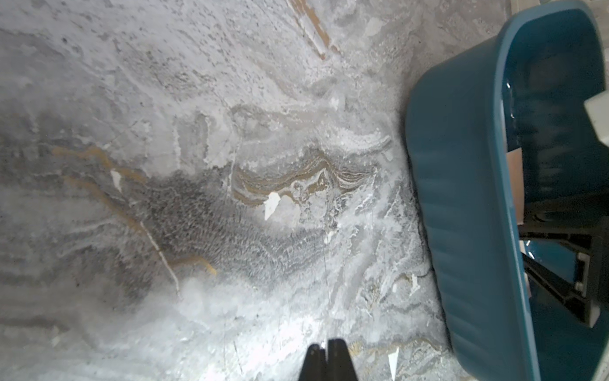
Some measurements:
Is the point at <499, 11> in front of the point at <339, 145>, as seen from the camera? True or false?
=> false
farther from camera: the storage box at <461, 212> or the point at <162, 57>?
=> That would be the storage box at <461, 212>.
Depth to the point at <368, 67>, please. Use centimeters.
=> Maybe 17.0 centimeters.
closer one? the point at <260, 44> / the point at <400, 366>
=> The point at <260, 44> is closer.
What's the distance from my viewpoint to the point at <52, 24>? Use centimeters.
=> 10.4 centimeters, roughly.
